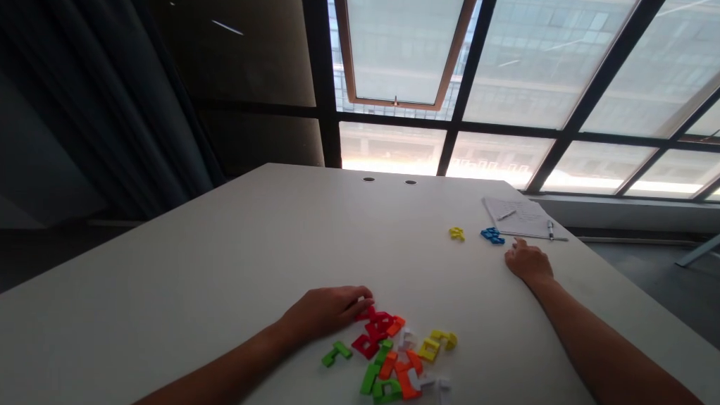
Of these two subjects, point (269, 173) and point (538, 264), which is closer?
point (538, 264)

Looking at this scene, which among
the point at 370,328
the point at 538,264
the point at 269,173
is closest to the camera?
the point at 370,328

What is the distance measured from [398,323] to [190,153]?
1.844m

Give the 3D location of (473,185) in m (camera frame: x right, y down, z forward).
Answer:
(0.552, -0.113, 0.992)

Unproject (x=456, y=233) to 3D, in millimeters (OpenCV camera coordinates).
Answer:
(277, 120, 588)

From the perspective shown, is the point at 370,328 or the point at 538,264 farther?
the point at 538,264

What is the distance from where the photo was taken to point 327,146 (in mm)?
1654

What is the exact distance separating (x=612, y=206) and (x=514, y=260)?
2.018 meters

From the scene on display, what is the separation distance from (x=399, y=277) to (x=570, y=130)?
1.863 meters

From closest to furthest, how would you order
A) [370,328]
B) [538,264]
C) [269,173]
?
[370,328] < [538,264] < [269,173]

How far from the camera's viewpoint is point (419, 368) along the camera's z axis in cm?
27.4

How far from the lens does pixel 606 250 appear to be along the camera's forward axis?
1.524m

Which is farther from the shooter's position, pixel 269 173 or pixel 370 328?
pixel 269 173

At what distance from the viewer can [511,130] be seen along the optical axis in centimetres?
138.4

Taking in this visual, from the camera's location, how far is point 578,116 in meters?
1.281

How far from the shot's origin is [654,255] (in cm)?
135.6

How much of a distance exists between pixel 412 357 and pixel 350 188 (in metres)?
0.721

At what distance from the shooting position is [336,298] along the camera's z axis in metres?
0.361

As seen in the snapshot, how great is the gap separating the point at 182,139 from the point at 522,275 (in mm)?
1965

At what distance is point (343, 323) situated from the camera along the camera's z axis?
1.139 ft

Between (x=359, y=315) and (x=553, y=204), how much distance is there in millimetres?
1807

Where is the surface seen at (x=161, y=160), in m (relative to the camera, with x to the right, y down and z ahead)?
(-1.174, -0.329, 1.651)

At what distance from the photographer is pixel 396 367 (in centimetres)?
28.6
